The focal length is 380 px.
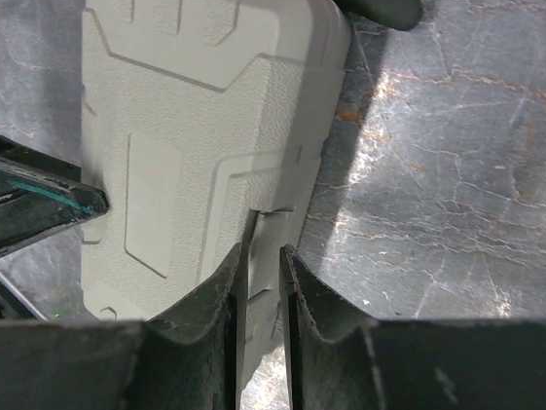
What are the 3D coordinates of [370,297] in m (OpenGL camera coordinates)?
(0.046, -0.044, -0.181)

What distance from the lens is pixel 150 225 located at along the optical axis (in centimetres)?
17.9

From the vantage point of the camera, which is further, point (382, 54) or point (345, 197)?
point (345, 197)

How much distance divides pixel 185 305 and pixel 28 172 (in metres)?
0.133

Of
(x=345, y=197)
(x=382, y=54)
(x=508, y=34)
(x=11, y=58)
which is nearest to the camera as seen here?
(x=508, y=34)

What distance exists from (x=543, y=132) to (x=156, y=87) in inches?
5.68

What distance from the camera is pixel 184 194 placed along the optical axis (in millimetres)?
160

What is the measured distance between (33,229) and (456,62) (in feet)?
0.636

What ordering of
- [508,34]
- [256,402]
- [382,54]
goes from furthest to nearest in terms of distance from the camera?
[256,402]
[382,54]
[508,34]

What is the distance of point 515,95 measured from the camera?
13.2cm

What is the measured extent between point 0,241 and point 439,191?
0.192m

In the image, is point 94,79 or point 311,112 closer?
point 311,112

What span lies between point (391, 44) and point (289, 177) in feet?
0.214

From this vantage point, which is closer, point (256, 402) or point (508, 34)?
point (508, 34)

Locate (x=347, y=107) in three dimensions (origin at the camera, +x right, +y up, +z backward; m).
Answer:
(0.032, 0.042, -0.164)

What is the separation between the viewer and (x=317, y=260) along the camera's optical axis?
191mm

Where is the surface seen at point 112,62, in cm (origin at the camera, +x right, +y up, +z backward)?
(-7.1, 6.3, -16.8)

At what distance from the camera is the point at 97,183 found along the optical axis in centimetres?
19.7

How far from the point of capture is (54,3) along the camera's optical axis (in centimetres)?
25.2

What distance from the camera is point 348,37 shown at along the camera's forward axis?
0.149 metres

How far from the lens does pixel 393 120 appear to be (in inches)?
6.11

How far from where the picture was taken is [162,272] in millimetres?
182

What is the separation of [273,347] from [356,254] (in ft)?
0.272
